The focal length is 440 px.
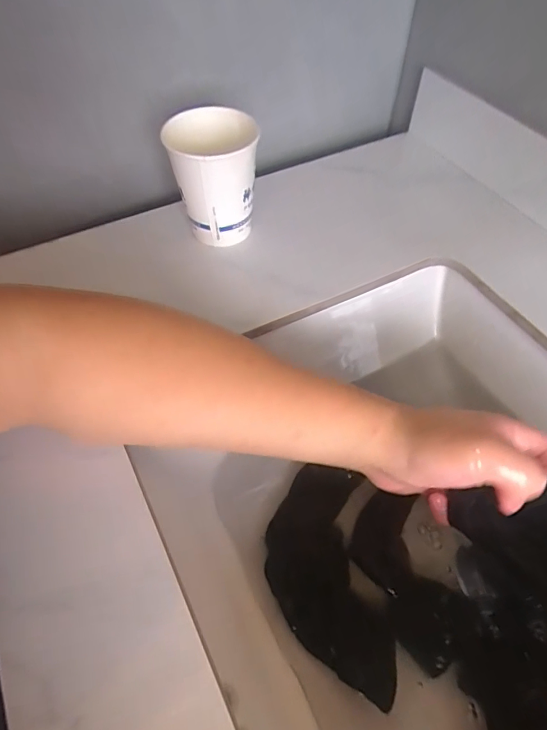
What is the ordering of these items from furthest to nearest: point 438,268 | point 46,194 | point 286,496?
point 46,194 > point 438,268 > point 286,496

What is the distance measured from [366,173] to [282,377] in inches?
11.57

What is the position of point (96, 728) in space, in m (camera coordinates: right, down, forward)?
(-0.080, 0.164, 0.192)

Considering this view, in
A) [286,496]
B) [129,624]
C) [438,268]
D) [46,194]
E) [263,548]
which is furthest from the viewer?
[46,194]

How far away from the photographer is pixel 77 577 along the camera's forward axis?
23.3 centimetres

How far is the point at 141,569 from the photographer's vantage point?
0.237 meters

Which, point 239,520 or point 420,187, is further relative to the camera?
point 420,187

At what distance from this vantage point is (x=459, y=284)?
39.6 centimetres

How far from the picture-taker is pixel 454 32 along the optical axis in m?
0.415

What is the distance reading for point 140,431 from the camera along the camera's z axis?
253 millimetres

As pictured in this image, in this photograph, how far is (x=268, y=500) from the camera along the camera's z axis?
0.344m

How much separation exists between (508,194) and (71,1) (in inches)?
14.33

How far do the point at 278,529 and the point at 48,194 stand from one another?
37.4cm

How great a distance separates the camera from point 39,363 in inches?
9.03

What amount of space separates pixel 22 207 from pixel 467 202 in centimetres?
41.9

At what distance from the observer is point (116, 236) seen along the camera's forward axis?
39.9cm

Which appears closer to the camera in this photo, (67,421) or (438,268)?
(67,421)

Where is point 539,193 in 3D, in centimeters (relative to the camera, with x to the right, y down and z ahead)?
(22.8, -14.6, 38.9)

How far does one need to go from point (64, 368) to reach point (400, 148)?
0.400 metres

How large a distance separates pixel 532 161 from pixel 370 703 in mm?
428

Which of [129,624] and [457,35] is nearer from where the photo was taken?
[129,624]

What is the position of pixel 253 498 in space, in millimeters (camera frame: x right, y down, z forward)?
(-16, 104, 340)

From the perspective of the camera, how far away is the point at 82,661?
210mm
